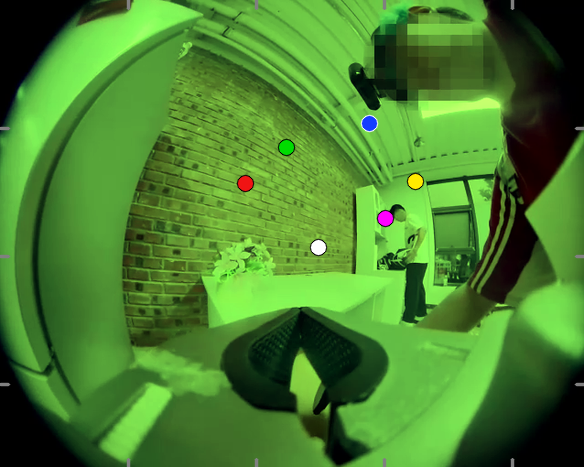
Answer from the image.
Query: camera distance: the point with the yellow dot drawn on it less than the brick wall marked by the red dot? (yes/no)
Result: No
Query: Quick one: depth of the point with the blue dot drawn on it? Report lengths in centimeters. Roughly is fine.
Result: 158 centimeters
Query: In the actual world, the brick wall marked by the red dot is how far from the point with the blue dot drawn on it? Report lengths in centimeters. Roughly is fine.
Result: 210 centimeters
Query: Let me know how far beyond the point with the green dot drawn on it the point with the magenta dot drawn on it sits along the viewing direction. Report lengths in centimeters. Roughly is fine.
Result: 104 centimeters
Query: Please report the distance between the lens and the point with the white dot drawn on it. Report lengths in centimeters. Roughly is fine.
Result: 125 centimeters
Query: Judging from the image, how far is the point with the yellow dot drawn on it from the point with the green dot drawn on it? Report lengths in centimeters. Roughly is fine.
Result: 274 centimeters
